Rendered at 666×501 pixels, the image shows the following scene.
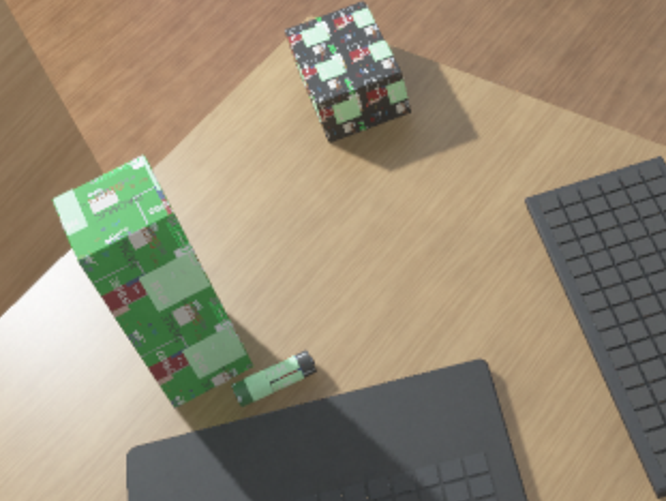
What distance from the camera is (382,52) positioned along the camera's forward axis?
107.7cm

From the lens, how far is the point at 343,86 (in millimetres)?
1059

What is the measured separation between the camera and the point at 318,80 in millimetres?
1072

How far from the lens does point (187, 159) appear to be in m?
1.13

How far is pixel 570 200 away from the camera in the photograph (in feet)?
3.17

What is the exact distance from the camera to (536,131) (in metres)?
1.05

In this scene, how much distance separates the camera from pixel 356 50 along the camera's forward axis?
108.7cm

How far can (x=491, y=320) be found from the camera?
0.93 meters
